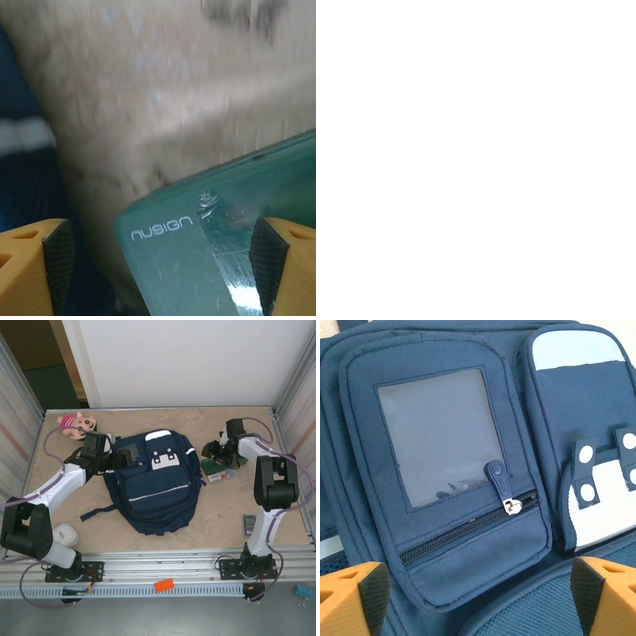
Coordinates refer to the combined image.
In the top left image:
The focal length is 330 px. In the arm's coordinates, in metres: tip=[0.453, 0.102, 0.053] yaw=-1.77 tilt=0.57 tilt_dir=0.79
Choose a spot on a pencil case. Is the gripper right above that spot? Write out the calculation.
Pencil case: at (297, 192)
Going straight down, the gripper lands at: (190, 218)
Error right in the image ~ 0.032 m
Error up in the image ~ 0.015 m
Image right, in the arm's axes = (cos(yaw), sin(yaw)) = (cos(-1.77), sin(-1.77)) = (-0.198, -0.980)
Image up, in the arm's axes = (-sin(yaw), cos(yaw)) = (0.980, -0.198)
Move = error right * image right + error up * image up = 0.032 * (-0.198, -0.980) + 0.015 * (0.980, -0.198) = (0.008, -0.034) m
Goal = tip + move = (0.453, 0.102) + (0.008, -0.034) = (0.461, 0.068) m
Distance to move = sqrt(0.008**2 + (-0.034)**2) = 0.035 m
Lined up (within 0.02 m)? 0.035 >= 0.02, so no
